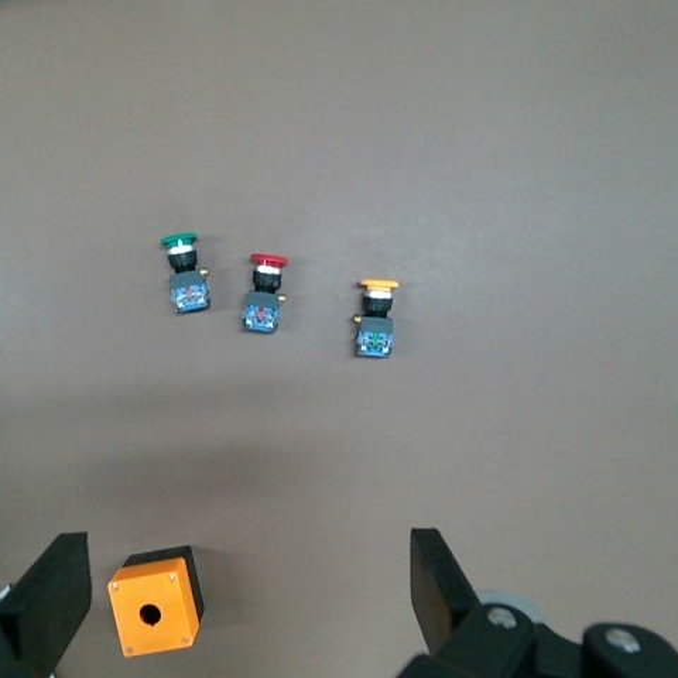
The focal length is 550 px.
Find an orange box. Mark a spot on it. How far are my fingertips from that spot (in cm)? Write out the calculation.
Where the fingertips would meet: pixel (249, 540), depth ≈ 16.4 cm
Orange box: pixel (156, 592), depth ≈ 53.7 cm
Forward = object depth − fingertip depth = 53.7 − 16.4 = 37.3 cm
Right of the fingertips ≈ -11.7 cm
Down from the fingertips ≈ 18.8 cm
Total distance = √(forward² + right² + down²) = √(37.3² + (-11.7)² + 18.8²) = 43.4 cm
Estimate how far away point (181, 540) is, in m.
0.60
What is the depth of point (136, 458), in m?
0.59
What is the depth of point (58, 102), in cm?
57.4
